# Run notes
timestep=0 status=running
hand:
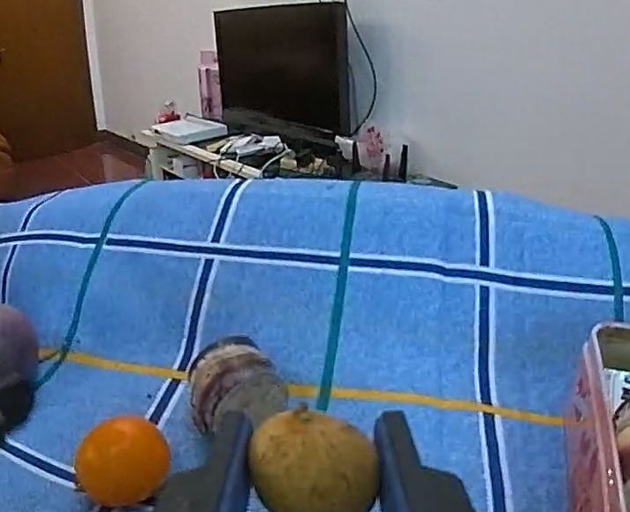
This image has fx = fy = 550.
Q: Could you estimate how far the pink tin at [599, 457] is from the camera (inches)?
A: 6.3
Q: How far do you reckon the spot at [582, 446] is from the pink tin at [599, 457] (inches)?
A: 1.0
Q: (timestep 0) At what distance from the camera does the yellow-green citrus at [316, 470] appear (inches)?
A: 3.8
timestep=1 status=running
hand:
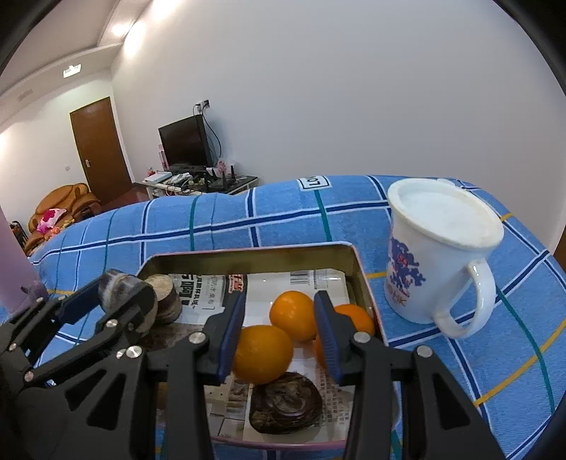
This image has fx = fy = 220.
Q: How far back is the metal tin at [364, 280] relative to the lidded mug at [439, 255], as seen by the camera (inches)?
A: 1.4
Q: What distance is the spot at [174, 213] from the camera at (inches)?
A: 10.0
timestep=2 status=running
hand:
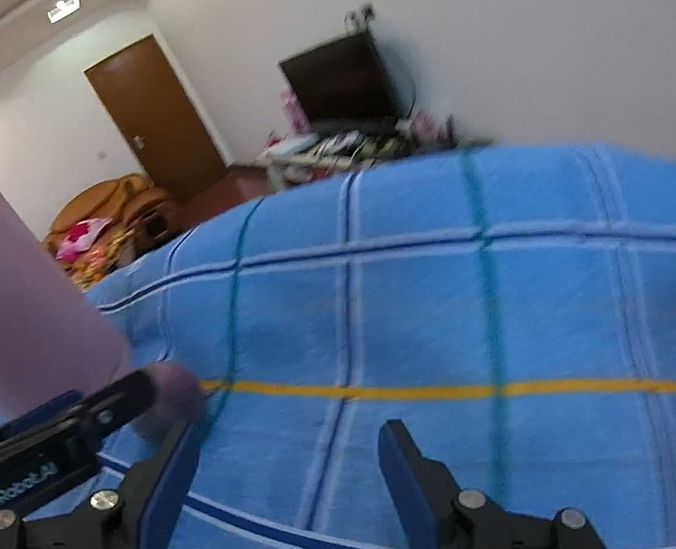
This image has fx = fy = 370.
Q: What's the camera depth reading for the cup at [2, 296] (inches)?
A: 6.8
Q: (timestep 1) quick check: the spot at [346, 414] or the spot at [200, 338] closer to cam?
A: spot at [200, 338]
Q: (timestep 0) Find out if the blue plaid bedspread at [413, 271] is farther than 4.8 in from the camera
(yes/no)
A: Yes
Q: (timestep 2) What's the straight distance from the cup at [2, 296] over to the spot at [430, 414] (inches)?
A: 10.8
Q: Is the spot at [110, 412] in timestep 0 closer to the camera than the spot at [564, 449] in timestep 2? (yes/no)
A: No
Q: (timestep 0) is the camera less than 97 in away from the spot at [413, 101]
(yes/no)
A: Yes
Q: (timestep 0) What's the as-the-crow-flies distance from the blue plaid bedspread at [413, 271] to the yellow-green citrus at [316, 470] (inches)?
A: 8.0
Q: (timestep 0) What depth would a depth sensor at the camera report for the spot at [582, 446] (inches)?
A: 7.3
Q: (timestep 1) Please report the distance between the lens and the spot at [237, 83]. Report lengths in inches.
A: 46.0
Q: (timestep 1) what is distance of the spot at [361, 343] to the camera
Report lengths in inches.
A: 2.7
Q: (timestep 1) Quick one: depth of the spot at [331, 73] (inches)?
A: 32.3
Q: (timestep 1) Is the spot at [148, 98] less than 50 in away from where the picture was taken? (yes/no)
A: No
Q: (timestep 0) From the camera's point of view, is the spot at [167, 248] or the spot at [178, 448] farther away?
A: spot at [167, 248]
